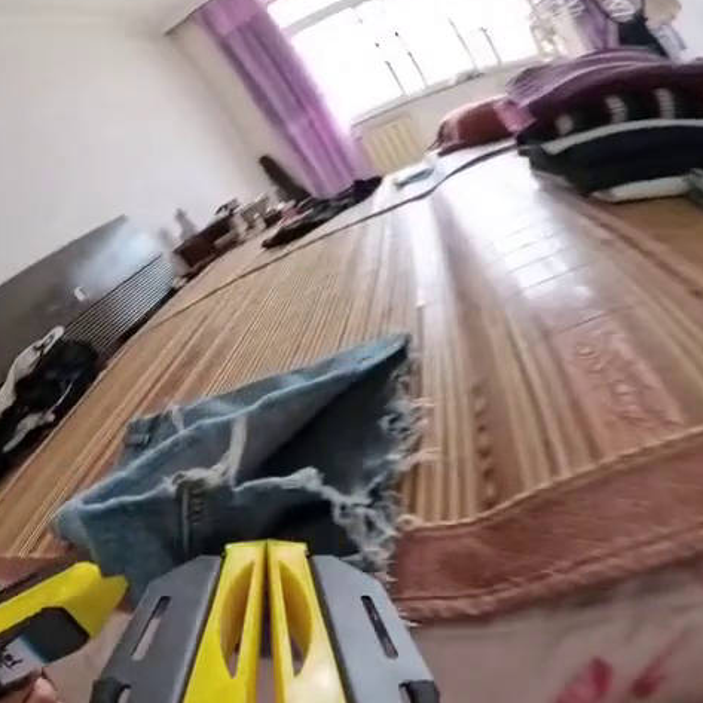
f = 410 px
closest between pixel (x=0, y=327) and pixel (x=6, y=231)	pixel (x=0, y=327)
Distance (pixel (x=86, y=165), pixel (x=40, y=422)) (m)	2.62
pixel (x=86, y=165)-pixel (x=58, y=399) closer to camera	pixel (x=58, y=399)
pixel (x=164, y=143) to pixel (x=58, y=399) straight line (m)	3.30
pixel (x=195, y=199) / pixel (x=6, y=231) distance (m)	1.90
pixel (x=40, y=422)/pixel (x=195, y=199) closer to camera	pixel (x=40, y=422)
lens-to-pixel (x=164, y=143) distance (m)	3.75
